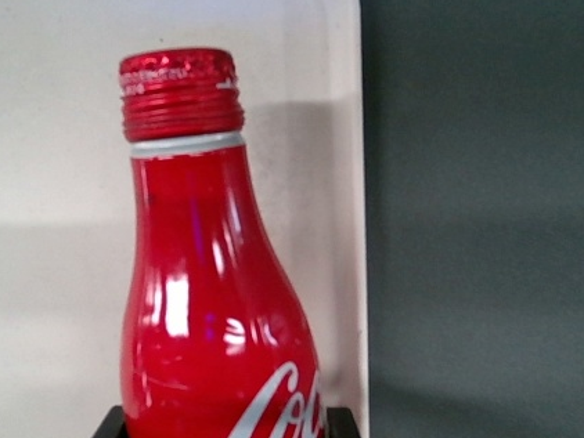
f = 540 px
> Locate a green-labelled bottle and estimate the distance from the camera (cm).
I'd need a view that shows the green-labelled bottle, and this one doesn't.
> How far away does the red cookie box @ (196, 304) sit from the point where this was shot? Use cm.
The camera can't see the red cookie box from here.
> Give a pixel on a bottle, and its distance along the optical axis in cm.
(211, 359), 11.5 centimetres
> Depth to pixel (213, 307), please. Use cm.
Somewhere near 11.6 centimetres.
